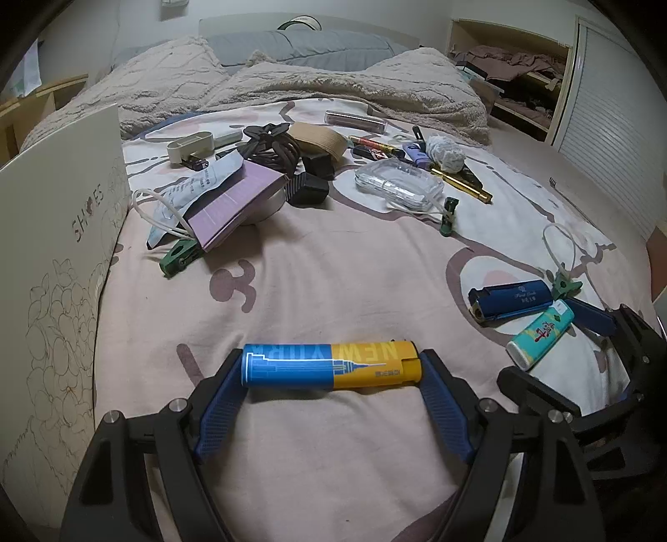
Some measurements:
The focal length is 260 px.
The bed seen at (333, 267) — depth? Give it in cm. Maybe 15 centimeters.
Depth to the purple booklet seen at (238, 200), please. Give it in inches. Close to 6 inches.
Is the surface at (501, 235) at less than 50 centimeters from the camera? Yep.
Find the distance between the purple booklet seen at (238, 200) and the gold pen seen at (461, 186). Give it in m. Somewhere around 0.23 meters.
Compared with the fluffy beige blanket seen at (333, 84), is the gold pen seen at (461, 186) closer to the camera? Yep.
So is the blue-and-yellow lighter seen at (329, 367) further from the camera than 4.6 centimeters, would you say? Yep.
